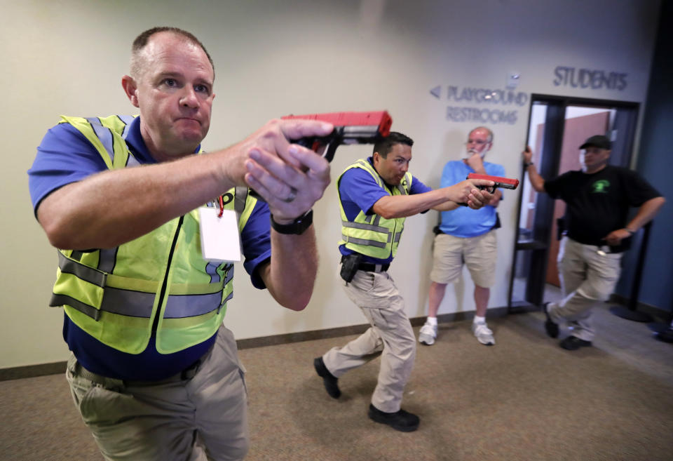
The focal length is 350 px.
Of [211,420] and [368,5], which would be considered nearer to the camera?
[211,420]

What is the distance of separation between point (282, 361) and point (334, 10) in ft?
9.05

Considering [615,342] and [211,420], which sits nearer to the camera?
[211,420]

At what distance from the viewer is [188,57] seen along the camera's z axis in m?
0.94

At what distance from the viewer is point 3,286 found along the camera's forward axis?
7.75 ft

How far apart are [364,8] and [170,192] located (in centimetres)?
283

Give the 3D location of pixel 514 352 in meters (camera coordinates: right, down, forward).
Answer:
(1.50, 1.03, 2.95)

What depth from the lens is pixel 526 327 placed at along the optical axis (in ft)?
11.2

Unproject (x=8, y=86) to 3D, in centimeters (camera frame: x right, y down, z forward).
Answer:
(-203, -89, 216)

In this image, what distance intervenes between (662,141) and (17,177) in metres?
5.70

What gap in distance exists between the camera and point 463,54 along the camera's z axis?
313cm

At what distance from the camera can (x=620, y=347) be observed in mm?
3055

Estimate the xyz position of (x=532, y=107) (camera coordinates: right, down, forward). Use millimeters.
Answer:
(1919, -1201, 3416)

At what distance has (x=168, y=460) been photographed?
1.00m

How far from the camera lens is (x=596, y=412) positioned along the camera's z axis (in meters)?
2.23

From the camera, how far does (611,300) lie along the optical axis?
408 cm

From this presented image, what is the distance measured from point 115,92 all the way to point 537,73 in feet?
11.9

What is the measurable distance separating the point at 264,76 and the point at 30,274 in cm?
214

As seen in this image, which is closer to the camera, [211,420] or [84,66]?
[211,420]

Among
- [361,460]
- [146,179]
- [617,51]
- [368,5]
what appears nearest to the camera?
[146,179]

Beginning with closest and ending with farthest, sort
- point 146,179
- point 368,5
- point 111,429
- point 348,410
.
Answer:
point 146,179, point 111,429, point 348,410, point 368,5

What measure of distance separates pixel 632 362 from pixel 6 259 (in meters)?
4.72

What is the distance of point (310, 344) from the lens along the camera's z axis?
3.00 metres
